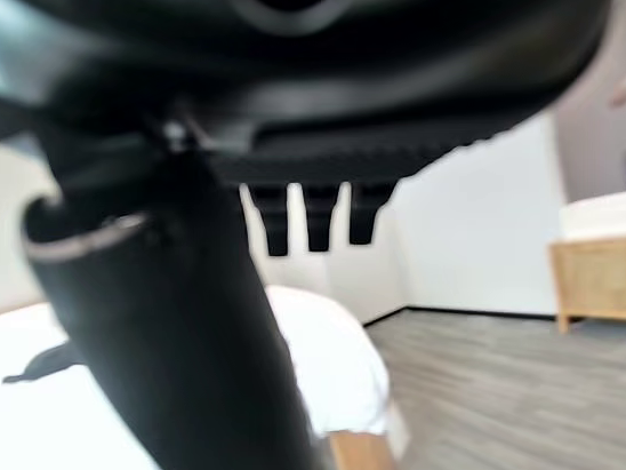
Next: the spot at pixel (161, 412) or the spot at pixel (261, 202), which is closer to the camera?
the spot at pixel (161, 412)
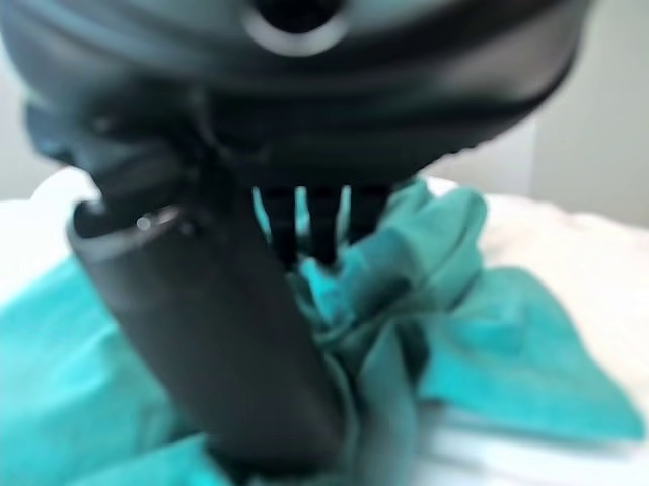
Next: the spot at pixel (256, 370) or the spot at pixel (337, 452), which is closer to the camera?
the spot at pixel (256, 370)
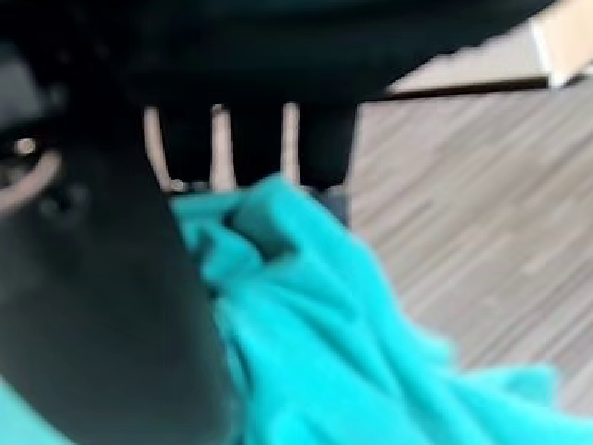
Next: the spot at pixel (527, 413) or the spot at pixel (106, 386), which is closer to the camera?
the spot at pixel (106, 386)
